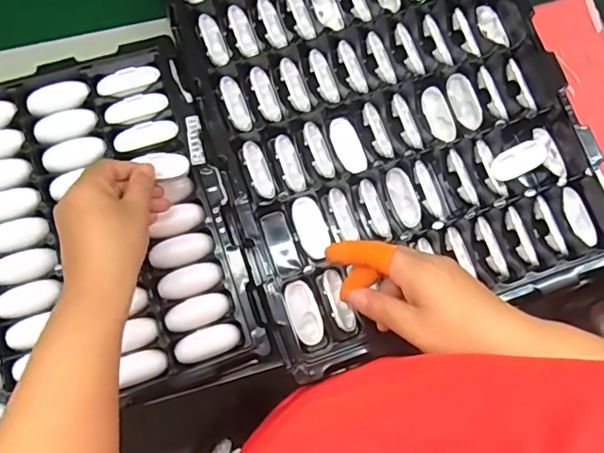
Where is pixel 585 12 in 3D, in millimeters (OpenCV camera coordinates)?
(328, -247, 610)

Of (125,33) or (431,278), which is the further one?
(125,33)

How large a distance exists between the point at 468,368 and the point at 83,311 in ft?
0.801

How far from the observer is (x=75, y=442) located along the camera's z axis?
1.049 ft

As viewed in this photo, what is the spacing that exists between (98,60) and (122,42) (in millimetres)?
30

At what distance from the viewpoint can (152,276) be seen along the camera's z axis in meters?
0.507

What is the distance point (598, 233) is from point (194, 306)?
0.396 m

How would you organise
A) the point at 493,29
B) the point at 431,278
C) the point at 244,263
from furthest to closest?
the point at 493,29, the point at 244,263, the point at 431,278

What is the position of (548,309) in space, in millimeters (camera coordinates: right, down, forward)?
(580, 195, 1244)

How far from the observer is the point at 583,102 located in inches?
23.65

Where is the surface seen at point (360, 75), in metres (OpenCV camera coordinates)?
(0.059, -0.152, 0.538)

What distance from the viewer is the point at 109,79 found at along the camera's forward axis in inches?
21.58

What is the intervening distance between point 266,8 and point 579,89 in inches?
14.25

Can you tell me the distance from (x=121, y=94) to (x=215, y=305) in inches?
9.26

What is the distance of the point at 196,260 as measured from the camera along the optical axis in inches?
20.33

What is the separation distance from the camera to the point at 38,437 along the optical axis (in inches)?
12.27

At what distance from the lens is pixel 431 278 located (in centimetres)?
35.9

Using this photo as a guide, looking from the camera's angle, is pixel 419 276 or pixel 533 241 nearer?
pixel 419 276

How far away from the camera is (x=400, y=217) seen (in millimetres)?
519

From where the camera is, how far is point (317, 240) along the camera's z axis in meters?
0.505

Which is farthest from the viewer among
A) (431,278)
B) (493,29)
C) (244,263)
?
(493,29)

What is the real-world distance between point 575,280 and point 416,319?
0.639 feet
